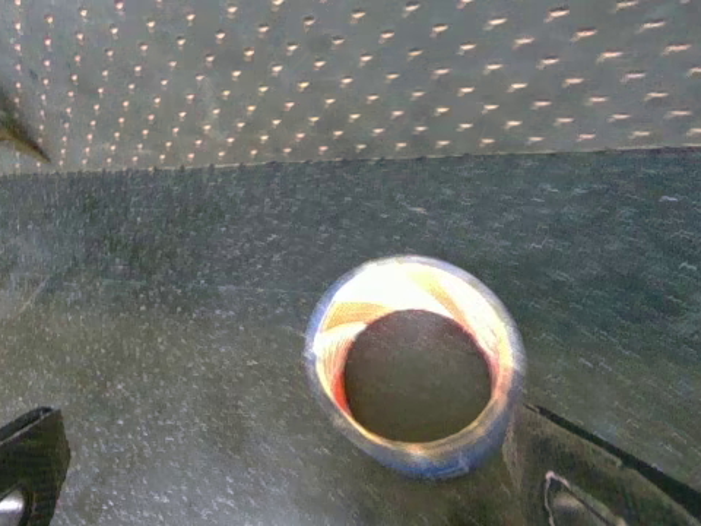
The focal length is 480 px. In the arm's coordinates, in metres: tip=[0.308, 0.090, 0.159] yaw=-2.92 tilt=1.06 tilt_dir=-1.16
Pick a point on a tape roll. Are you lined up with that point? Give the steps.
Tape roll: at (415, 447)
Spot straight below the gripper: (387, 493)
Error right in the picture ~ 0.018 m
Error up in the picture ~ 0.012 m
Picture right, in the arm's axes = (cos(yaw), sin(yaw)) = (cos(-2.92), sin(-2.92)) = (-0.976, -0.220)
Picture up, in the arm's axes = (-sin(yaw), cos(yaw)) = (0.220, -0.976)
Move = error right * picture right + error up * picture up = 0.018 * (-0.976, -0.220) + 0.012 * (0.220, -0.976) = (-0.015, -0.016) m
Goal = tip + move = (0.308, 0.090) + (-0.015, -0.016) = (0.293, 0.074) m
Length of the move = sqrt((-0.015)**2 + (-0.016)**2) = 0.022 m
Lined up (within 0.02 m)? 0.022 >= 0.02, so no
